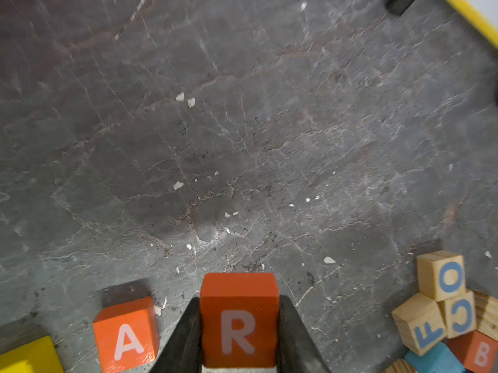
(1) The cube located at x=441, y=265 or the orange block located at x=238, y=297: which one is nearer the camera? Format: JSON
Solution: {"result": "orange block"}
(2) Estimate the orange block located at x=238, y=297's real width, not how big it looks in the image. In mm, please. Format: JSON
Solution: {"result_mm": 28}
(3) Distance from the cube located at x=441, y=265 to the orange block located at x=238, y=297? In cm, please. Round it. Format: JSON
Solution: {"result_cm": 18}
